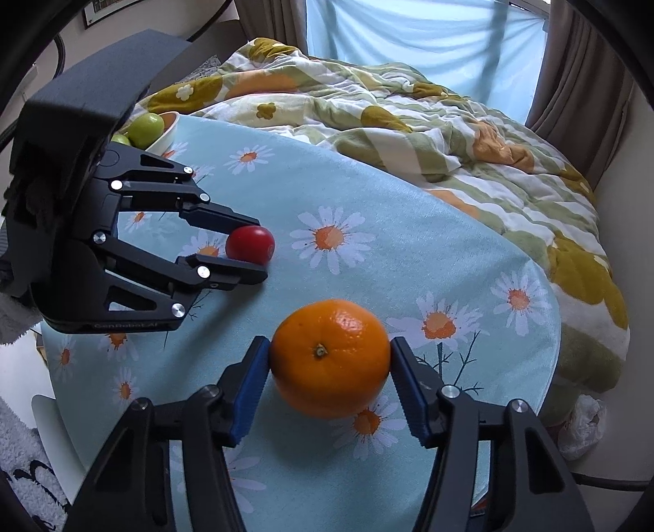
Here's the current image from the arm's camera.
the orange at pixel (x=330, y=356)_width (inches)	2
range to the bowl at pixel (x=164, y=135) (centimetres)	24
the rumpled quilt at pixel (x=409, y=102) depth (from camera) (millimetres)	710
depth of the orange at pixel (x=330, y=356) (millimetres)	100
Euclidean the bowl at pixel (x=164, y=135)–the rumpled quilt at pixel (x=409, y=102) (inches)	32
